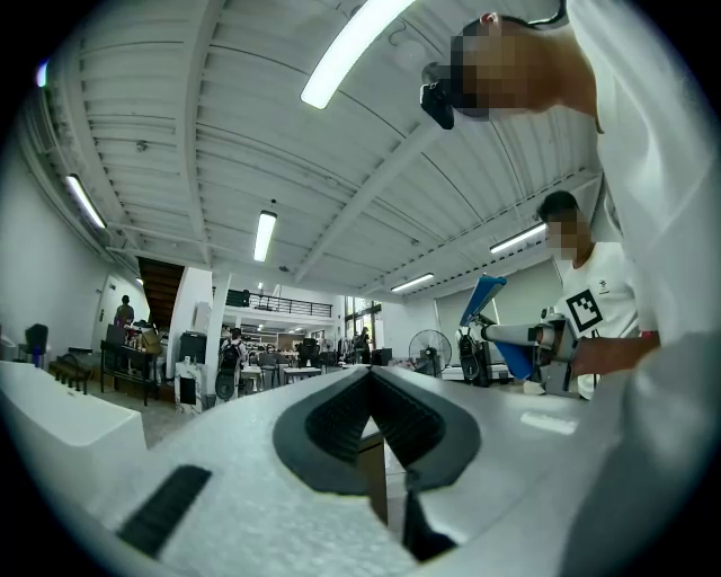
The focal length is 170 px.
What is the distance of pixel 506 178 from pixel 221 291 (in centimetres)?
508.7

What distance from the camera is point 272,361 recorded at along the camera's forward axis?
3.521 metres

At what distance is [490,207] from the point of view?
2051 mm

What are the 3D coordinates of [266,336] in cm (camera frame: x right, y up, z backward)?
(-415.4, -211.4, -648.8)

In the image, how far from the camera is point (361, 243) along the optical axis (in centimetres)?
289.1

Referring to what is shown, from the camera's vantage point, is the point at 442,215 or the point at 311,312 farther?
the point at 311,312

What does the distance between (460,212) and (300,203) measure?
2226 mm

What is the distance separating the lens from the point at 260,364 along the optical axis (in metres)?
3.325

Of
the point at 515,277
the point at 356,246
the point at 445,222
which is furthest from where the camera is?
the point at 515,277

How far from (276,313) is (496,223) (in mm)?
7359

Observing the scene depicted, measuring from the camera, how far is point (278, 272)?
148.68 inches

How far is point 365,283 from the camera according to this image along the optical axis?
4.678 m

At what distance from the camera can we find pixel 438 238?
2.790 metres

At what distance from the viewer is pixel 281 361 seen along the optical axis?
3.769m

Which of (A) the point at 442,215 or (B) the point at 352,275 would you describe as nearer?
(A) the point at 442,215

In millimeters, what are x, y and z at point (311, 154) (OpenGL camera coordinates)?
(-515, 1283, -1375)

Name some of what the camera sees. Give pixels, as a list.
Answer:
- squeegee (483,298)

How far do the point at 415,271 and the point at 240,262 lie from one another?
3854 mm
